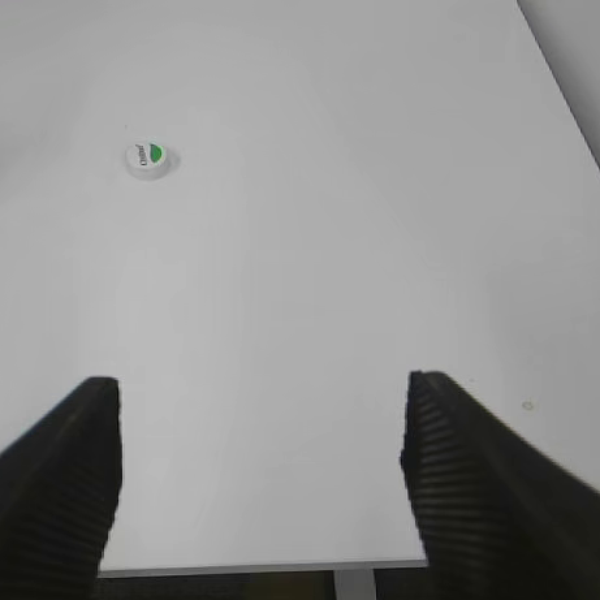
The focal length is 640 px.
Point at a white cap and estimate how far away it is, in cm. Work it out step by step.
Location: (147, 162)
Edge pixels: (126, 160), (168, 160)
Apparent span = 168 − 126 = 42 px
Actual span ≈ 3.1 cm
Depth = focal length × actual span ÷ apparent span = 640 × 3.1 ÷ 42 = 47.2 cm
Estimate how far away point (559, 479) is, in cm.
8.2
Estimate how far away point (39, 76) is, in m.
0.542
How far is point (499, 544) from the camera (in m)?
0.081
